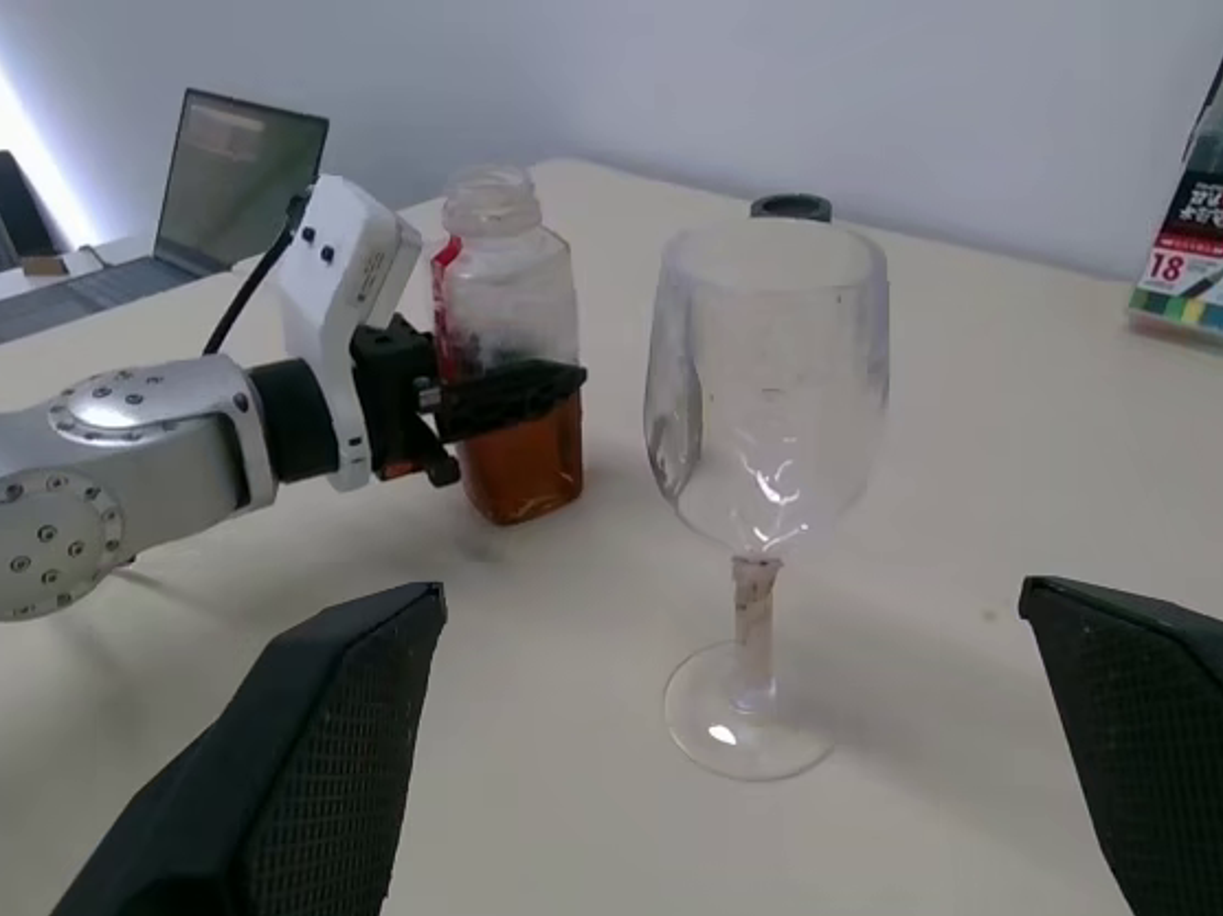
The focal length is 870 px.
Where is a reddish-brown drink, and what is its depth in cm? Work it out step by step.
Position in the image: (532, 460)
Edges: (469, 493), (579, 444)
Apparent size = sqrt((579 - 469)**2 + (493 - 444)**2) = 120 px
True size ~ 5.8 cm
Depth = focal length * true size / apparent size = 870 * 5.8 / 120 = 42.0 cm
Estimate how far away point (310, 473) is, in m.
0.352
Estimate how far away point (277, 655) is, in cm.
7.5
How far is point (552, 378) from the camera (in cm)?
37.5
